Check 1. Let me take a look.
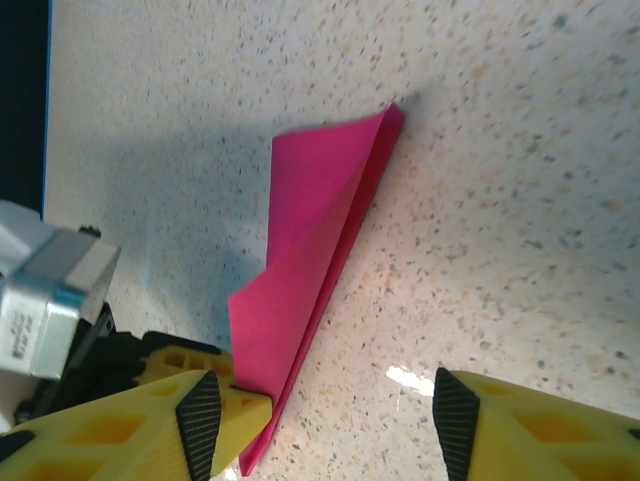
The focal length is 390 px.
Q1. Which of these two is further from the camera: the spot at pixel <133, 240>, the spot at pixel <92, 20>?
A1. spot at pixel <92, 20>

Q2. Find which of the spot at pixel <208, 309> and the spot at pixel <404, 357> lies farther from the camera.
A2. spot at pixel <208, 309>

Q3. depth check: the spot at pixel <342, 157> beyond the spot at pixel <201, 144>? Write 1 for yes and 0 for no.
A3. 0

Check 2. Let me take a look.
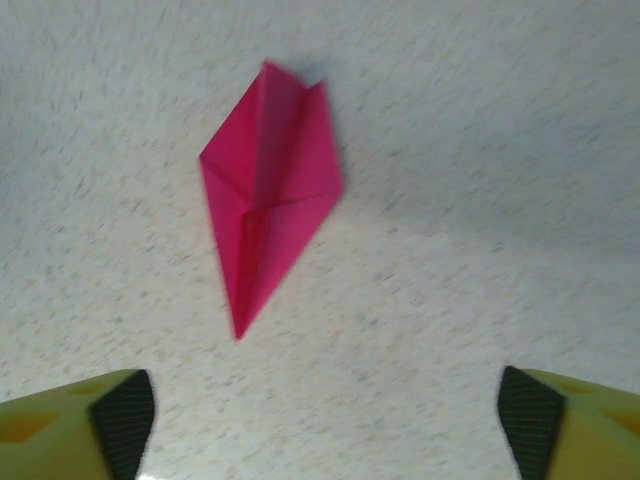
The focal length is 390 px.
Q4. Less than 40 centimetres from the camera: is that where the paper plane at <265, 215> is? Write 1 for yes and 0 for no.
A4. 1

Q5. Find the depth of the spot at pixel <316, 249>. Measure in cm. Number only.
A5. 29.0

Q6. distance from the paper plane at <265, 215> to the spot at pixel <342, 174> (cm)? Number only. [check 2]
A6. 6.8

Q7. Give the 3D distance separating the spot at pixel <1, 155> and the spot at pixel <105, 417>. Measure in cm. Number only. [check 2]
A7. 36.4

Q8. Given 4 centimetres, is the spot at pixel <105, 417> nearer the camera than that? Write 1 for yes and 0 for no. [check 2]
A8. 0

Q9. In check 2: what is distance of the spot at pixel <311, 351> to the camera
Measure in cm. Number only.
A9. 27.5

